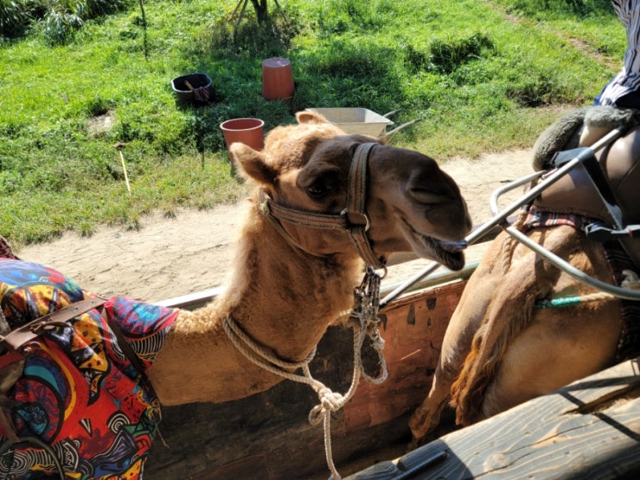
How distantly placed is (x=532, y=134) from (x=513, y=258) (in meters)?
6.79

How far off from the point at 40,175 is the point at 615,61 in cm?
1172

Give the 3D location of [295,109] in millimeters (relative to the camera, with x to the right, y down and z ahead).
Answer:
(-432, -2328, 9094)

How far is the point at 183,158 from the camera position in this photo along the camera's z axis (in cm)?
777

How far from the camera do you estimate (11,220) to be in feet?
20.8

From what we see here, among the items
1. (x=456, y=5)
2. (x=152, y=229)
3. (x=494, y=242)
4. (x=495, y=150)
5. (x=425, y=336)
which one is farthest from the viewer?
(x=456, y=5)

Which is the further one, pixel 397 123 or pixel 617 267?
pixel 397 123

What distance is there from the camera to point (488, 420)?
5.72 feet

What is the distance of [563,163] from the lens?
256cm

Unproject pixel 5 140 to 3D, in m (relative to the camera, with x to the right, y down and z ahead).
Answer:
(-4.92, -1.55, 7.95)

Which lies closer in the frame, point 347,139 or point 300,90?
point 347,139

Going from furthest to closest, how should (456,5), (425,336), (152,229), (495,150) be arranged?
1. (456,5)
2. (495,150)
3. (152,229)
4. (425,336)

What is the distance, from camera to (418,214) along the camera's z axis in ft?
5.52

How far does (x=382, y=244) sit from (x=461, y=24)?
1218cm

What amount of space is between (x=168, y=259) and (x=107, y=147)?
291 centimetres

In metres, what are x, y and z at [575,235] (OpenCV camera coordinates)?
(1.26, -0.02, 2.50)

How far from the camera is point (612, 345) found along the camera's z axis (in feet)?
7.98

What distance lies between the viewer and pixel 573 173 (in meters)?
2.49

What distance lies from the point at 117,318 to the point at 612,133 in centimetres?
246

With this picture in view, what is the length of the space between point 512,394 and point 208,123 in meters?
7.08

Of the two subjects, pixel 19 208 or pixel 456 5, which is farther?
pixel 456 5

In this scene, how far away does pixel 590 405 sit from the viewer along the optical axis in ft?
5.80

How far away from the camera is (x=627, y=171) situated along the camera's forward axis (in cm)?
239
